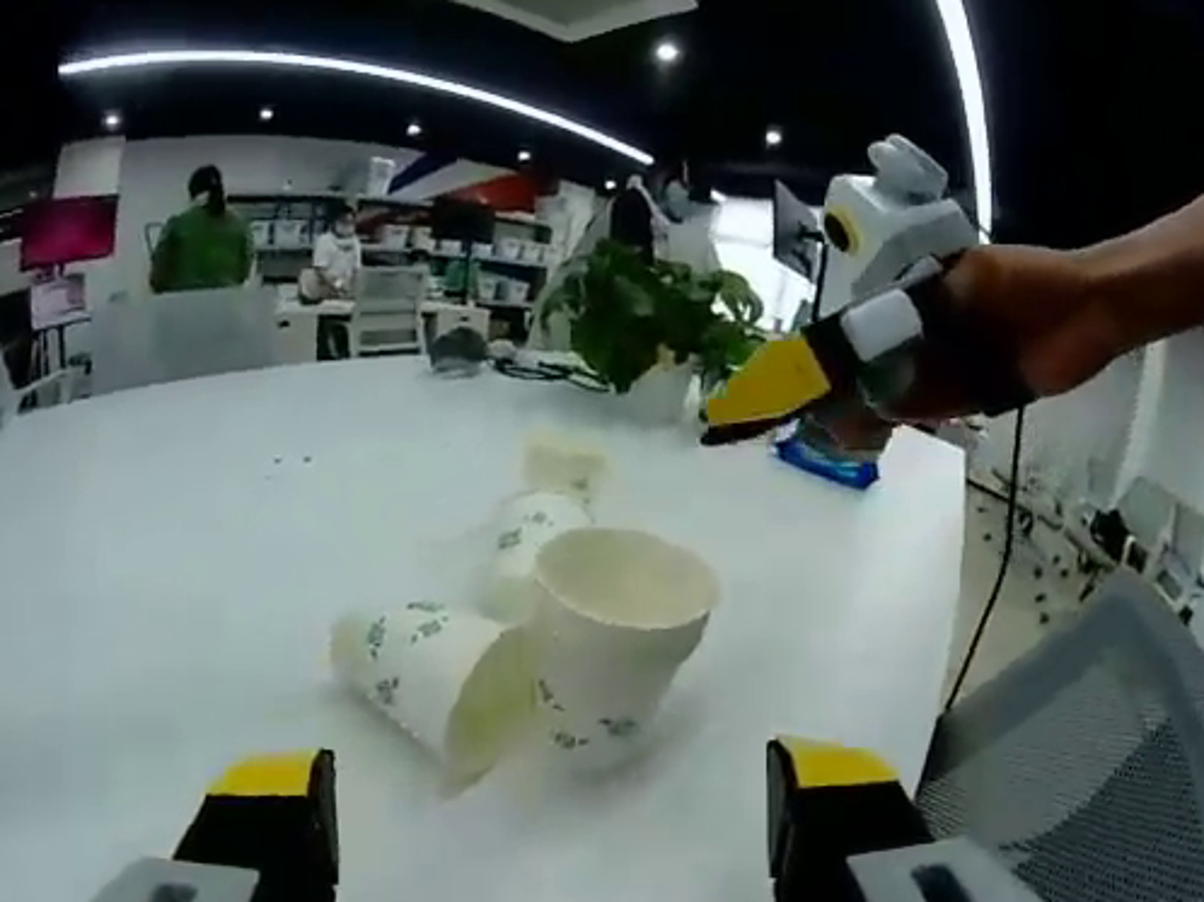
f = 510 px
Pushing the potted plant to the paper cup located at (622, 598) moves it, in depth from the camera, closer
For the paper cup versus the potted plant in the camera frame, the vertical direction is down.
